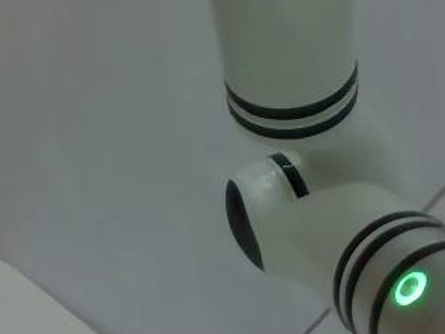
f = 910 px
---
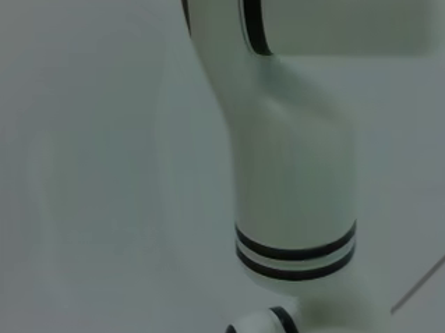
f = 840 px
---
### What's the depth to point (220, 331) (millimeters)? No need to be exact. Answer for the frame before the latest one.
The depth of point (220, 331) is 673 millimeters.

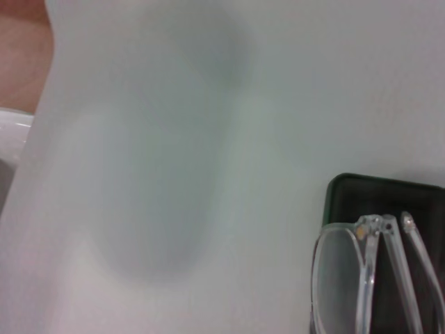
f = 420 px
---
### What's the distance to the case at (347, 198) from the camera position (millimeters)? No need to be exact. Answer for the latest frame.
From where the picture was taken, the case at (347, 198) is about 244 millimeters away.

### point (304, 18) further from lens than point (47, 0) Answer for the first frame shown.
no

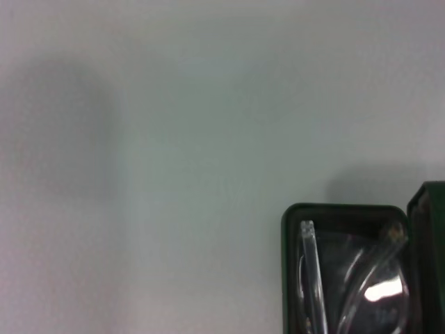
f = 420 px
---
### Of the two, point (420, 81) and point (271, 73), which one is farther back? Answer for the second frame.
Ranking point (420, 81) and point (271, 73) by depth, the farther comes out as point (420, 81).

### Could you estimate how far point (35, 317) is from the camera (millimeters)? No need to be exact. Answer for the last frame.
Point (35, 317) sits 227 millimeters from the camera.

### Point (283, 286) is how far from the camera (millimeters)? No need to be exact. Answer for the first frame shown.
Point (283, 286) has a depth from the camera of 659 millimeters.

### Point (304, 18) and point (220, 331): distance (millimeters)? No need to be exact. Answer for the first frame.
The Euclidean distance from point (304, 18) to point (220, 331) measures 338 millimeters.

